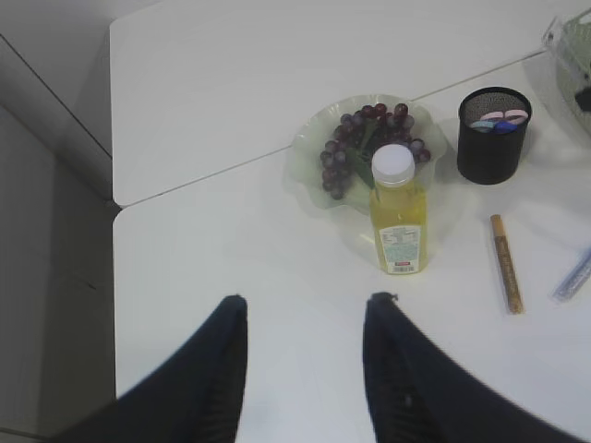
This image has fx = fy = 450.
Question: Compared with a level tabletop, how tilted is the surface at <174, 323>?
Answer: 0°.

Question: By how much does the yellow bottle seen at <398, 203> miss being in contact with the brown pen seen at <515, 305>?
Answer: 8.5 centimetres.

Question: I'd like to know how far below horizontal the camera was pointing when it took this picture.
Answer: 56°.

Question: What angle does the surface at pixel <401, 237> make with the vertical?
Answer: 1°.

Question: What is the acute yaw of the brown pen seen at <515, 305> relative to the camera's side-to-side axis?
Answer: 88°.

